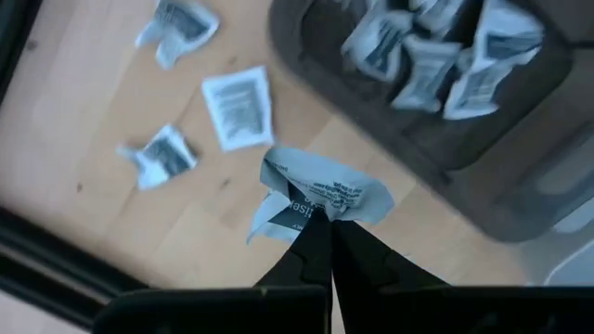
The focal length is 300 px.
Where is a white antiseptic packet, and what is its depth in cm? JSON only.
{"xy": [433, 55], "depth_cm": 19.5}
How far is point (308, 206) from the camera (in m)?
0.114
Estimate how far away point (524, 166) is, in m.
0.240
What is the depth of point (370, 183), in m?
0.108
